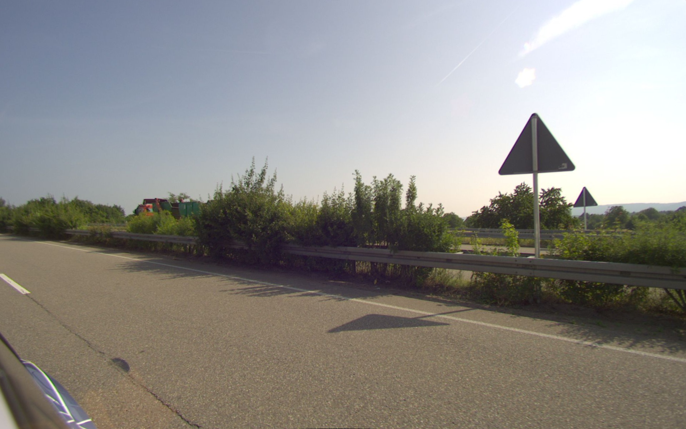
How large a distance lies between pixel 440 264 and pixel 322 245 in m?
3.14

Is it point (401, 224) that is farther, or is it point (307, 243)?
point (307, 243)

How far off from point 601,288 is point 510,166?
236 centimetres

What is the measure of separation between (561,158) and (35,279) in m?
12.2

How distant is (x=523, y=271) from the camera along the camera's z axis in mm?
5965

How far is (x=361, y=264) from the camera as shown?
891 centimetres

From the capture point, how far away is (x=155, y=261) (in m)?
12.4

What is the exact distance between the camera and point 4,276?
32.0 ft

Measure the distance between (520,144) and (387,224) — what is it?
3030 millimetres

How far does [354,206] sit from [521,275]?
3715 millimetres

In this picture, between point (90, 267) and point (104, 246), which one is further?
point (104, 246)

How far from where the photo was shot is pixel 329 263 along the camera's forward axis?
29.6 feet

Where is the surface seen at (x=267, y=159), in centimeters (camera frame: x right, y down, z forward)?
(-235, -177, 1202)

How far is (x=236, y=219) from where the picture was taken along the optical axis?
11518 millimetres

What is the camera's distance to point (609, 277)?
207 inches

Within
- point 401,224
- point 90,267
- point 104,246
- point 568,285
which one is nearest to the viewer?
point 568,285

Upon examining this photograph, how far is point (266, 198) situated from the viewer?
11.1m

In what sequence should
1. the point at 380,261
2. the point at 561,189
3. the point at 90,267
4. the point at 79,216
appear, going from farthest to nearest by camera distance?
the point at 561,189
the point at 79,216
the point at 90,267
the point at 380,261

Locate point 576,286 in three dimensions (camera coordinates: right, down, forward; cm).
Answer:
(392, 117, 586)

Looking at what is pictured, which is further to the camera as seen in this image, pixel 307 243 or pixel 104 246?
pixel 104 246

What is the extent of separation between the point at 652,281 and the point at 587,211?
16302 mm

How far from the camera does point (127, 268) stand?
10.8 meters

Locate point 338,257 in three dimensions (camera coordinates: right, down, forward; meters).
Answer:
(0.02, 1.04, 8.67)
